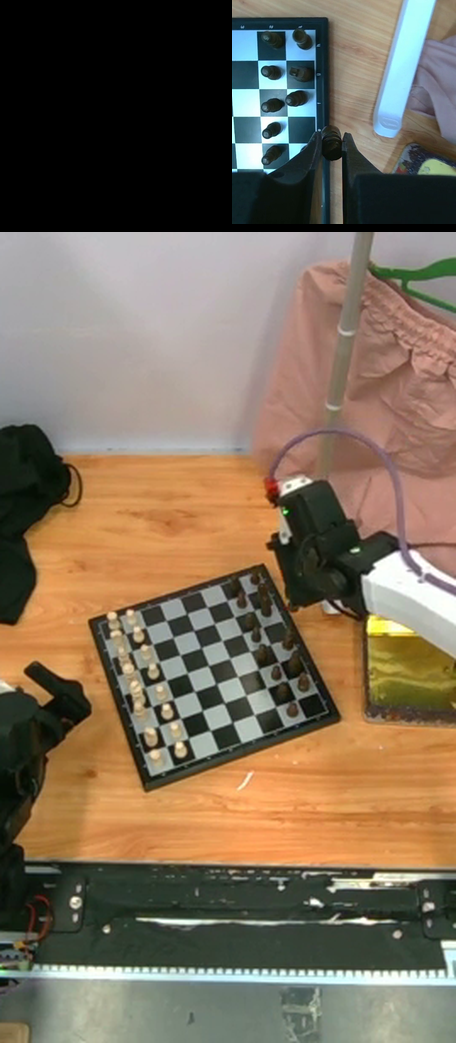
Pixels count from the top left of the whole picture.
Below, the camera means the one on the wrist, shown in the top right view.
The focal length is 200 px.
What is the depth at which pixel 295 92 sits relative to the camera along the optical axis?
206 mm

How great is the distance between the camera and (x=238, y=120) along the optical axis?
229 millimetres

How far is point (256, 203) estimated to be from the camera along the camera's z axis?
36 millimetres

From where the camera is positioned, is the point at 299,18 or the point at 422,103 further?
the point at 422,103

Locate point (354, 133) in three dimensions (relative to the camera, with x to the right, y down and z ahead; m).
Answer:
(0.013, 0.027, 0.251)

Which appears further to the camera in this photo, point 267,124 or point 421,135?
point 421,135

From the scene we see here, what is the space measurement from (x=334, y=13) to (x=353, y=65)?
63 millimetres

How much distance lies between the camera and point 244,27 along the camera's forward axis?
21.6cm

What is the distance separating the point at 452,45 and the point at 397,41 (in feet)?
0.203

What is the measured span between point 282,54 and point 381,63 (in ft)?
0.377

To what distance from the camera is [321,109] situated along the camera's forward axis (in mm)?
229

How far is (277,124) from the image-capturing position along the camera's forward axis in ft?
0.750

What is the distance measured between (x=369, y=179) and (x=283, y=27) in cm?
22.2

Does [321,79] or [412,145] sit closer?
[321,79]

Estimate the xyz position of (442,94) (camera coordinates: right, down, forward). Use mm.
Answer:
(103, -18, 209)

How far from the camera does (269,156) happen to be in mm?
212

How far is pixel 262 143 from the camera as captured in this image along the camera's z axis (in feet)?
0.766

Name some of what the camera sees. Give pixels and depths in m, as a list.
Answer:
- white bar (403, 70): 0.220 m
